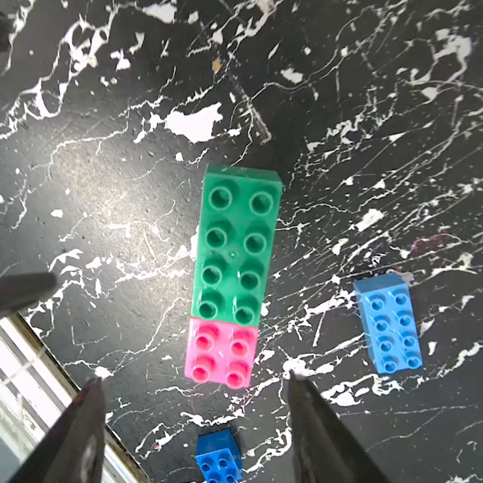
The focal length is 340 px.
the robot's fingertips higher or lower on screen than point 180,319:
lower
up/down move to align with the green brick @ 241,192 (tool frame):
up by 3 cm
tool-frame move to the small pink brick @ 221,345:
right by 1 cm, down by 4 cm, forward by 5 cm
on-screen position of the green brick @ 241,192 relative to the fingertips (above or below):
above
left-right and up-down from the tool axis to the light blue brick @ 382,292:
right by 13 cm, down by 7 cm
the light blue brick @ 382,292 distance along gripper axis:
13 cm
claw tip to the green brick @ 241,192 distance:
7 cm
